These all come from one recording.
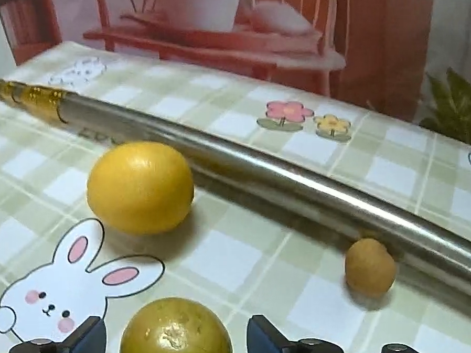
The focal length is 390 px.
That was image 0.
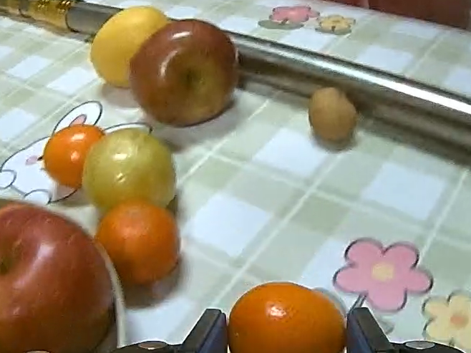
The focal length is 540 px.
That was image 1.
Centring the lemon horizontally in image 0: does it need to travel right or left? right
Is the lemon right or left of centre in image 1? left
